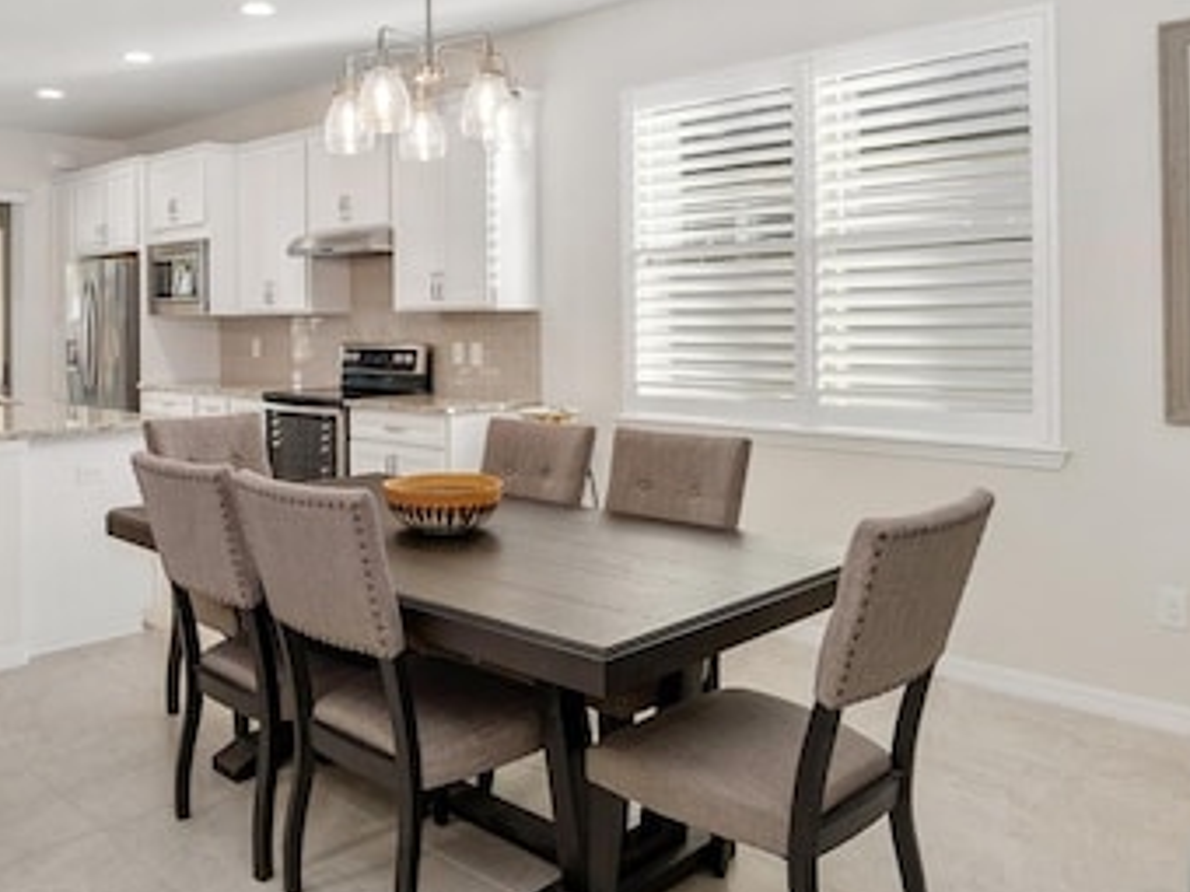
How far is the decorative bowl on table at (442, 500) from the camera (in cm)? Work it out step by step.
Endpoints: (382, 496), (504, 496)
Actual size: about 30.5 cm
Size in pixels = 504 - 382 = 122 px
Focal length: about 1070 px
Depth = focal length * actual size / size in pixels = 1070 * 30.5 / 122 = 267.5 cm
